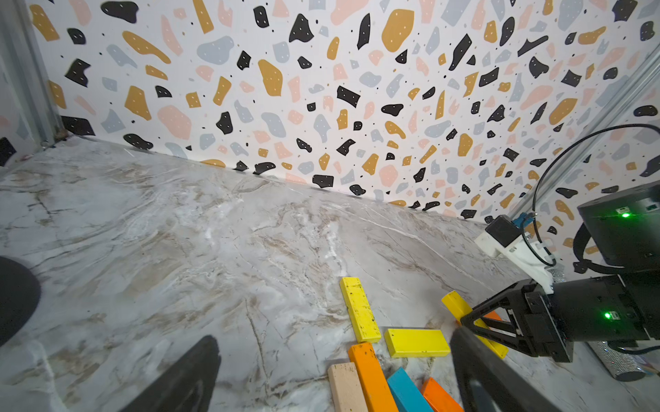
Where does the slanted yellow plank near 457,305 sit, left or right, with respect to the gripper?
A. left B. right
B. right
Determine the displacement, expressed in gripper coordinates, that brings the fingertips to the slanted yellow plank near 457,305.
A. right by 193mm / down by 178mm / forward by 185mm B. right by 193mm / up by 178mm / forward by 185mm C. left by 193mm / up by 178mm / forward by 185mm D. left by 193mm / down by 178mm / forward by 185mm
A. right by 193mm / down by 178mm / forward by 185mm
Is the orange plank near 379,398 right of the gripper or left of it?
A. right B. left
A. right
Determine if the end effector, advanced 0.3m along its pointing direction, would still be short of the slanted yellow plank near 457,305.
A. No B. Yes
A. No
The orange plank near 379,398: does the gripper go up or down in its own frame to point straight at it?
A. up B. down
B. down
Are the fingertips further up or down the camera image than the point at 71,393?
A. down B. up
B. up
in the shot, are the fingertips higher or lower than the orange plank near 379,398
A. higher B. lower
A. higher
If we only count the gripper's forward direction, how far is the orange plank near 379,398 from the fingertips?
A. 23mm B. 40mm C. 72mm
C. 72mm
